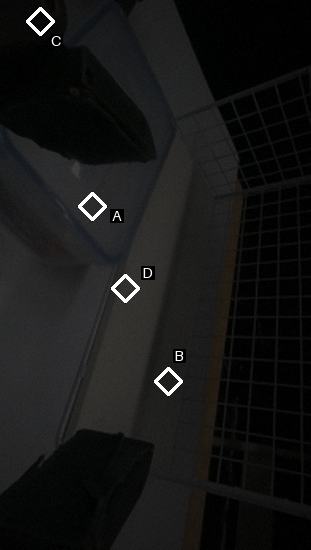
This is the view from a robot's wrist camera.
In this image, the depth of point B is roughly 39 centimeters.
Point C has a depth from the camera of 6 centimeters.
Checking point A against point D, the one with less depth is point A.
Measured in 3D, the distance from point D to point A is 12 centimeters.
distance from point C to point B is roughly 37 centimeters
